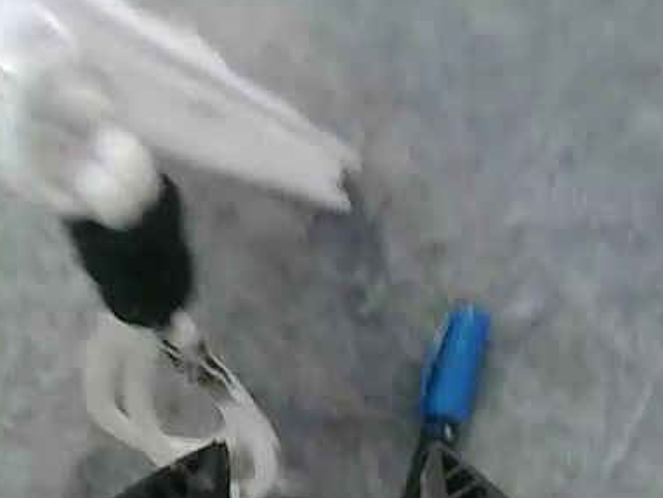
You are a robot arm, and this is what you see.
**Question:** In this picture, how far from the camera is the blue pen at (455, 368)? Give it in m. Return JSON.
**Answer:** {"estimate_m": 0.244}

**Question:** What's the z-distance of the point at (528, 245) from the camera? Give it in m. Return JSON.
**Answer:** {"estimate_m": 0.282}

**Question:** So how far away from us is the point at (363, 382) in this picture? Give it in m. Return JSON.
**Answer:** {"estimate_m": 0.252}

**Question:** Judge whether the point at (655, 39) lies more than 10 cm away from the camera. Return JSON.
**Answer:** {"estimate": true}

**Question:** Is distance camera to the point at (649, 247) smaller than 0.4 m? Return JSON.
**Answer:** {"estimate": true}

